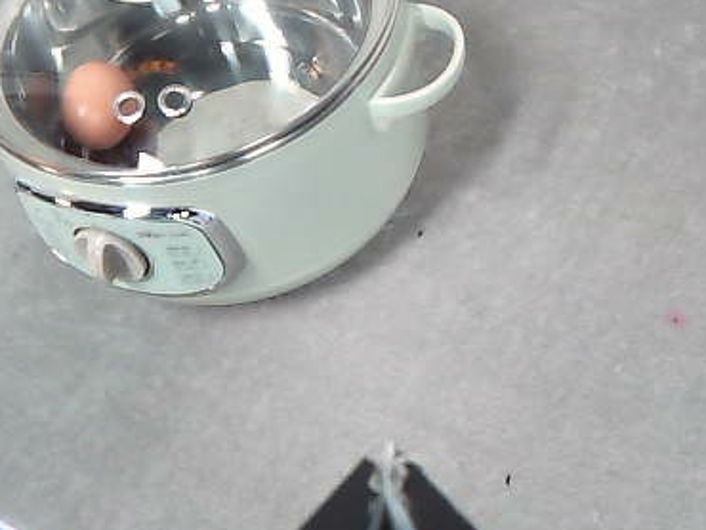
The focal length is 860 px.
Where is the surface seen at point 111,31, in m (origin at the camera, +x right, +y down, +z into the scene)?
(-0.142, -0.137, 0.526)

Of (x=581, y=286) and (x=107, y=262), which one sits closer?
(x=107, y=262)

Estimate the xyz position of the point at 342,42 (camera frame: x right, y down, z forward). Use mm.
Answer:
(-6, -134, 528)

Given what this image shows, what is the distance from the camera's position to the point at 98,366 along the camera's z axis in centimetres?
51.1

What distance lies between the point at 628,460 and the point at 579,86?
255 mm

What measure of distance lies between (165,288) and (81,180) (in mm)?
75

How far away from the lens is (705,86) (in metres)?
0.548

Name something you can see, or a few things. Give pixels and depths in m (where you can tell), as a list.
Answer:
- lid (180, 8)
- pot (287, 182): 0.424 m
- brown egg (98, 103): 0.501 m

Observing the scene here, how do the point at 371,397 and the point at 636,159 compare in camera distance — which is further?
the point at 636,159

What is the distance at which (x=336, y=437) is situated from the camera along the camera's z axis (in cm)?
46.5

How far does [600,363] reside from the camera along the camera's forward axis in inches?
18.20

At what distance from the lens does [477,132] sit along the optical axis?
21.99 inches

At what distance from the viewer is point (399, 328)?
49.4 centimetres

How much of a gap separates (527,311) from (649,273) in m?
0.073

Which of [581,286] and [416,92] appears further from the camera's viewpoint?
[581,286]

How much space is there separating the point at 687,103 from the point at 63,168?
14.74 inches

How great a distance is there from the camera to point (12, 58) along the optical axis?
1.607 feet

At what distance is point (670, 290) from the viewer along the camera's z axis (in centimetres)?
47.8
